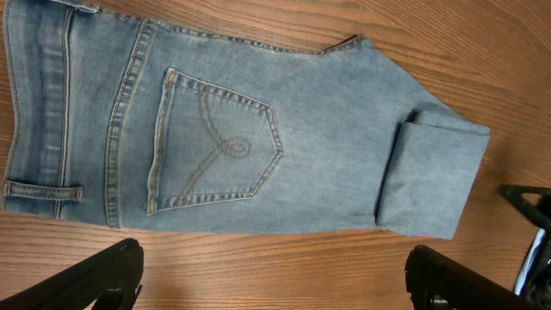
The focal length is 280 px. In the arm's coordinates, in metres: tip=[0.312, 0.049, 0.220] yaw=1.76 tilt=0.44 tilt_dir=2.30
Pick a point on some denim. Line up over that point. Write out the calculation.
Denim: at (195, 130)
Going straight down, the gripper lands at: (196, 140)
Error right in the picture ≈ -0.001 m
Error up in the picture ≈ 0.011 m
Picture right, in the arm's axes = (cos(yaw), sin(yaw)) = (cos(1.76), sin(1.76)) = (-0.188, 0.982)
Picture up, in the arm's axes = (-sin(yaw), cos(yaw)) = (-0.982, -0.188)
Move = error right * picture right + error up * picture up = -0.001 * (-0.188, 0.982) + 0.011 * (-0.982, -0.188) = (-0.011, -0.003) m
New position = tip + move = (0.312, 0.049) + (-0.011, -0.003) = (0.301, 0.046) m
Length of the move = sqrt((-0.011)^2 + (-0.003)^2) = 0.011 m
Lined up already (within 0.02 m)? 0.011 < 0.02, so yes
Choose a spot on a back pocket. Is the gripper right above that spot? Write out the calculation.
Back pocket: at (219, 146)
Going straight down, the gripper lands at: (196, 140)
Error right in the picture ≈ 0.023 m
Error up in the picture ≈ -0.007 m
Picture right, in the arm's axes = (cos(yaw), sin(yaw)) = (cos(1.76), sin(1.76)) = (-0.188, 0.982)
Picture up, in the arm's axes = (-sin(yaw), cos(yaw)) = (-0.982, -0.188)
Move = error right * picture right + error up * picture up = 0.023 * (-0.188, 0.982) + (-0.007) * (-0.982, -0.188) = (0.003, 0.024) m
New position = tip + move = (0.312, 0.049) + (0.003, 0.024) = (0.315, 0.073) m
Length of the move = sqrt(0.003^2 + 0.024^2) = 0.024 m
Lined up (within 0.02 m)? 0.024 >= 0.02, so no
